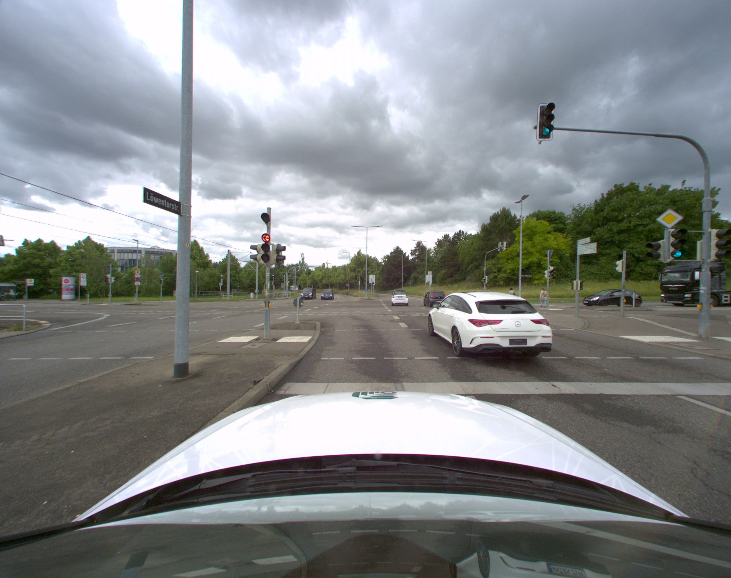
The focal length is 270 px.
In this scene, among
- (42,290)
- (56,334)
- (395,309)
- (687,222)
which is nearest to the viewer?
(56,334)

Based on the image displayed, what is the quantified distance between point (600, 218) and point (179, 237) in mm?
60189

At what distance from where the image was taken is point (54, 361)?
598cm

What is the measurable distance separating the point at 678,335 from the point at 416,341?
8.00 m

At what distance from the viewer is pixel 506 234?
54563 millimetres

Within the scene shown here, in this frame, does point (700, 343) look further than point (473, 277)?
No

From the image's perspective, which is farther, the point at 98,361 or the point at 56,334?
the point at 56,334

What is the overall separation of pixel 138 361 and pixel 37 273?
75.0m

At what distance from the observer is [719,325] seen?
34.1 ft

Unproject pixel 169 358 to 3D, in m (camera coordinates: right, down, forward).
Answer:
(-4.26, 1.49, 5.79)

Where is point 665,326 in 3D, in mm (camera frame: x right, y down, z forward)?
(11121, 1434, 10296)

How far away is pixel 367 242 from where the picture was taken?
4299 cm

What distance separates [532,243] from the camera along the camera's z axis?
4519cm

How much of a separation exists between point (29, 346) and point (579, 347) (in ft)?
48.4

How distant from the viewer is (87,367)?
5.47 metres

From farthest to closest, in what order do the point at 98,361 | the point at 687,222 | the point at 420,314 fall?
the point at 687,222 > the point at 420,314 > the point at 98,361

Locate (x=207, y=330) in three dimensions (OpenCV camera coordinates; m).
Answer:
(-6.21, 1.61, 10.43)

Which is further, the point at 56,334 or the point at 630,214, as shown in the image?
the point at 630,214

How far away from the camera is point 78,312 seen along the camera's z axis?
2028 centimetres

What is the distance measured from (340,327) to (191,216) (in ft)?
23.8

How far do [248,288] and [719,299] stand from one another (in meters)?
84.2

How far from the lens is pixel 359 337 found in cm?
862

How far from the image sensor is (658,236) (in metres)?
39.5
